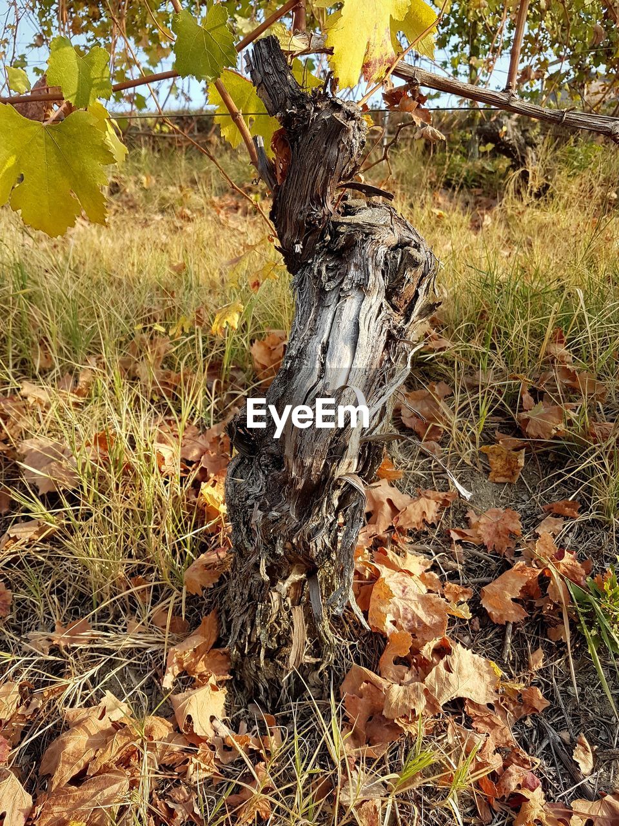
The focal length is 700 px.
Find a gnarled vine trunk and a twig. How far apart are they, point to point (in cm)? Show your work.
Gnarled vine trunk: at (316, 364), depth: about 72.4 cm
Twig: at (238, 120), depth: about 78.4 cm
Difference in the image plane: about 29.0 cm
Depth difference = 78.4 - 72.4 = 6.0 cm
Distance = sqrt(difference in the image plane^2 + depth difference^2) = sqrt(29.0^2 + 6.0^2) = 29.6 cm
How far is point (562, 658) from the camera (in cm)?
94.1
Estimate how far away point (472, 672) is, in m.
0.880
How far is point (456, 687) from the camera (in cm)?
85.8
